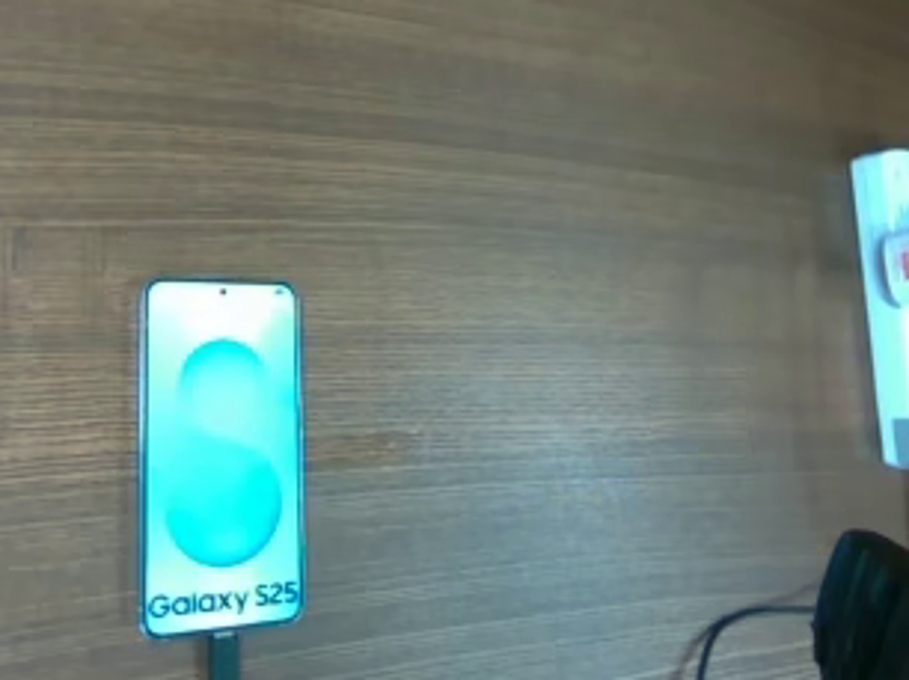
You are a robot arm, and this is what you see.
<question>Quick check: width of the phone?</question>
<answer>6.7 cm.</answer>
